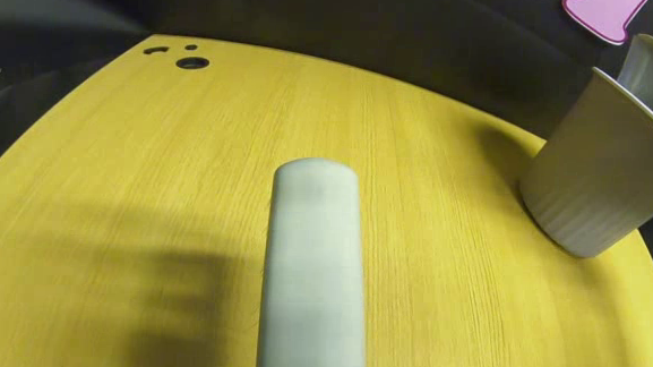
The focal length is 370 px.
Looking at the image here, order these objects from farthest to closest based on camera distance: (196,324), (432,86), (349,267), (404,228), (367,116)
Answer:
1. (432,86)
2. (367,116)
3. (404,228)
4. (196,324)
5. (349,267)

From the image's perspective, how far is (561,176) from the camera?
0.394 m

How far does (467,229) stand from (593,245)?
201 millimetres

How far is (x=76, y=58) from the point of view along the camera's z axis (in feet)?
1.738

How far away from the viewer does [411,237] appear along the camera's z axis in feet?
1.147

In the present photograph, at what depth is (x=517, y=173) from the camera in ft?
1.730

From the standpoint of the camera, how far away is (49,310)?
0.642 ft

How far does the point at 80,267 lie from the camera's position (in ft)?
0.760

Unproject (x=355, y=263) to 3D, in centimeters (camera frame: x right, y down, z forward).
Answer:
(1.1, 3.2, 12.5)

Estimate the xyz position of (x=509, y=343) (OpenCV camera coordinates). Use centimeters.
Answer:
(17.9, 16.0, 28.0)

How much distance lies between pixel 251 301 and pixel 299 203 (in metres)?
0.153

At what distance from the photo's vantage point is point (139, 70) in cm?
48.8

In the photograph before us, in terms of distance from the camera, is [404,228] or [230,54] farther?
[230,54]

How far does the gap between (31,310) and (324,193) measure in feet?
0.804

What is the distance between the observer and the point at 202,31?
60.2cm

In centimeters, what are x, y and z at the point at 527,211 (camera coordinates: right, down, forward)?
(28.3, 2.9, 45.5)

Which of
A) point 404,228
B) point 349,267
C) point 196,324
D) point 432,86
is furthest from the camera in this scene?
point 432,86

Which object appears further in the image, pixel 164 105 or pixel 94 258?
pixel 164 105

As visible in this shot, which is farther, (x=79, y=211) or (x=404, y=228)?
(x=404, y=228)

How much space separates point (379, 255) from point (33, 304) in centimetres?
30.2

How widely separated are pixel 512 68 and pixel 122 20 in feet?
2.330

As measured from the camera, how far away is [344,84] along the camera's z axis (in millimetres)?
582

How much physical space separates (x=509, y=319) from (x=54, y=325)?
40.2 cm
